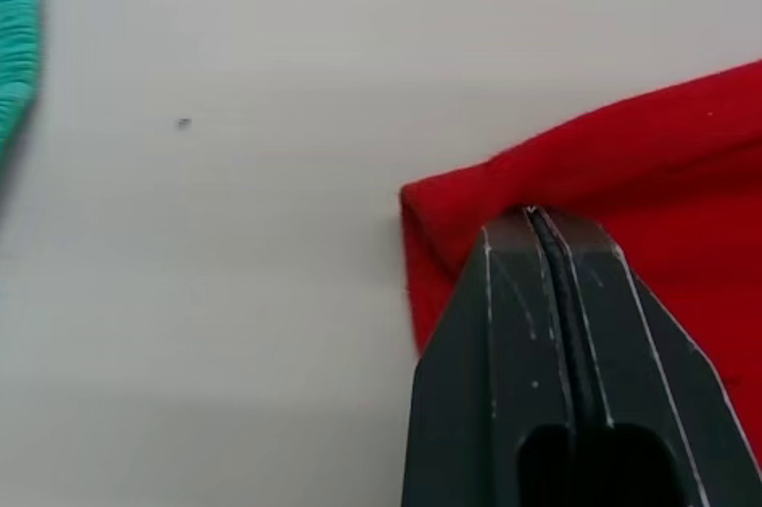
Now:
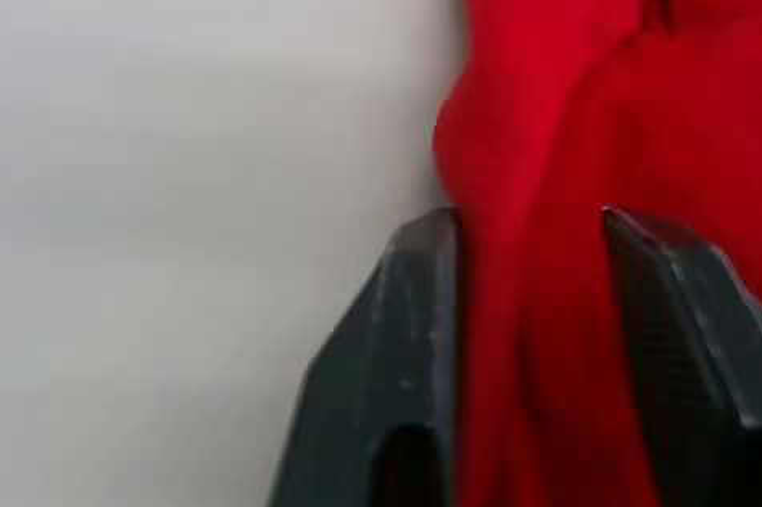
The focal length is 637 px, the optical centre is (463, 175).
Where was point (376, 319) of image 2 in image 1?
on the gripper
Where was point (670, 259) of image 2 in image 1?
on the gripper
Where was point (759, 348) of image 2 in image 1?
on the gripper
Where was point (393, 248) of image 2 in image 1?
on the gripper
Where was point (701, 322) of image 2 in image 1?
on the gripper
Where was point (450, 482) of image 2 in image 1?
on the gripper
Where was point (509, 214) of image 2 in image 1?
moved
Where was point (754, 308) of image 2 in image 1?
on the gripper
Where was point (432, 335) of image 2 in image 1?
on the gripper
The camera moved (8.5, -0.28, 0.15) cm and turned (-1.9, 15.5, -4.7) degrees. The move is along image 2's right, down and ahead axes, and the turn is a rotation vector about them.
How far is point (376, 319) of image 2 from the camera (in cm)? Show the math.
In image 1: it moves with the camera, so can't triangulate
Depth by eye ≈ 6.6 cm
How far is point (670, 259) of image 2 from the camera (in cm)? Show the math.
In image 1: it moves with the camera, so can't triangulate
Depth by eye ≈ 7.2 cm
